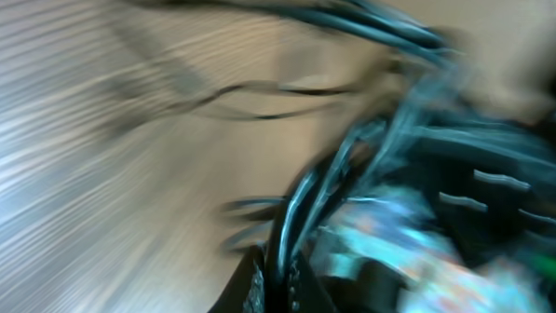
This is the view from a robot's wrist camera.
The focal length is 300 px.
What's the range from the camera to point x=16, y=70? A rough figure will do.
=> 0.25 m
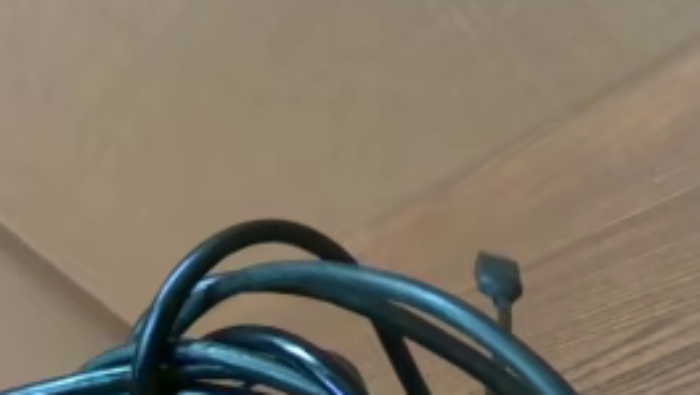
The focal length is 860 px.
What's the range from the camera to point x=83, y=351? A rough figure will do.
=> 1.10 m
